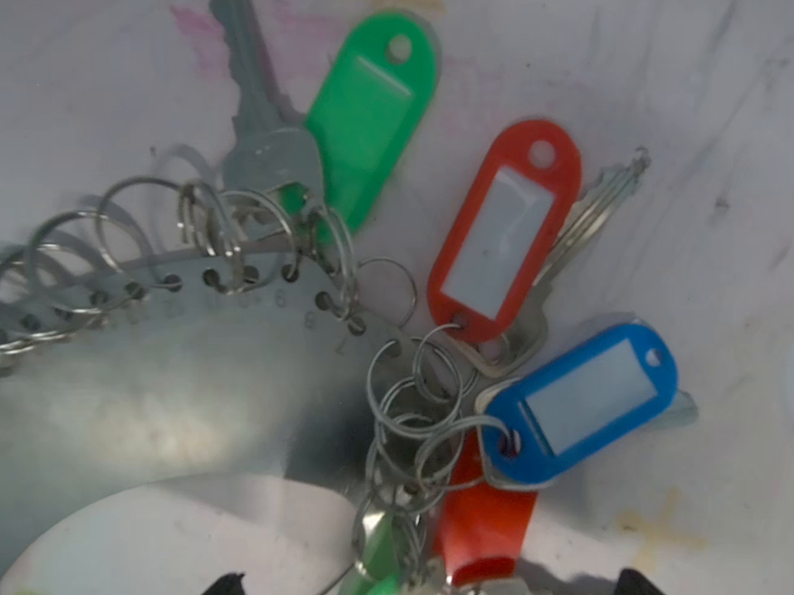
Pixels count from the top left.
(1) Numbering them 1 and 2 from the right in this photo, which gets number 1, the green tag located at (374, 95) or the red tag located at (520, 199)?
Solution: the red tag
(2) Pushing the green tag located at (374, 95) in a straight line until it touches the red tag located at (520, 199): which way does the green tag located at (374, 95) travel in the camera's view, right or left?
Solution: right
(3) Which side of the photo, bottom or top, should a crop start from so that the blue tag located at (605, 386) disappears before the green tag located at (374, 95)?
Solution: bottom
